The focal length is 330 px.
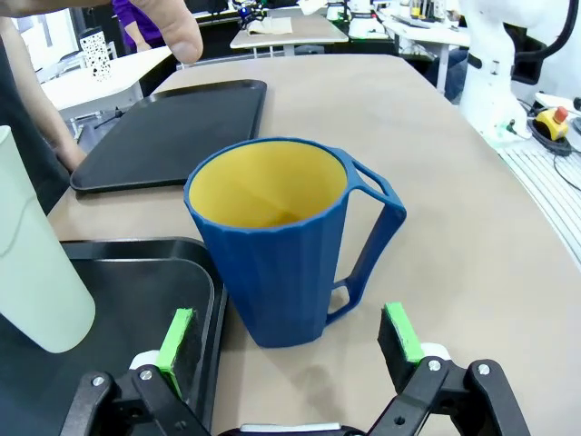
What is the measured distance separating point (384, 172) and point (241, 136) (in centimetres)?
19.7

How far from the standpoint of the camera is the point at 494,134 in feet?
2.147

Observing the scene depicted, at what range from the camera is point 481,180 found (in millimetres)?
337

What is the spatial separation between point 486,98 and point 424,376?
0.748m

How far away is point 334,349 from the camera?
0.207 meters

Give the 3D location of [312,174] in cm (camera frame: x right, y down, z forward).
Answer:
(1.3, -2.7, 18.3)

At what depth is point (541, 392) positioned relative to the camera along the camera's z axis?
0.157m

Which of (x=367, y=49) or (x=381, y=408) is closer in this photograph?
(x=381, y=408)

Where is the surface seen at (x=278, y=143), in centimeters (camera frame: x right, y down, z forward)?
(-0.7, -4.5, 18.0)

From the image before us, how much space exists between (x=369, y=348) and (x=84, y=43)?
108.7cm

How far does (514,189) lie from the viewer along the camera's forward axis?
1.057ft

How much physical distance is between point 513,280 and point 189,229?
0.299m

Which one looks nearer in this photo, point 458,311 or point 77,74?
point 458,311

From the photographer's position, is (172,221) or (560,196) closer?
(172,221)

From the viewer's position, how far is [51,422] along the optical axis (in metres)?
0.157

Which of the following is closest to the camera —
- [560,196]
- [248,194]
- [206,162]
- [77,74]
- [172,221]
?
[206,162]

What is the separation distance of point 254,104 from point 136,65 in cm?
76.9

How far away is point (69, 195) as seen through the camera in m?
0.374

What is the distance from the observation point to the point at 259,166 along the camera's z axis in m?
0.188

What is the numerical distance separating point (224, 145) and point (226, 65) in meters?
0.458

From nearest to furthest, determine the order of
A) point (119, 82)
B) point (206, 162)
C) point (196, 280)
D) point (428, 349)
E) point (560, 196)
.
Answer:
1. point (428, 349)
2. point (206, 162)
3. point (196, 280)
4. point (560, 196)
5. point (119, 82)

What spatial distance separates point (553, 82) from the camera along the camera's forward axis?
232.2 centimetres

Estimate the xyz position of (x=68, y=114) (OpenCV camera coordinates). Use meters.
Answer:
(-0.694, -0.340, 0.828)
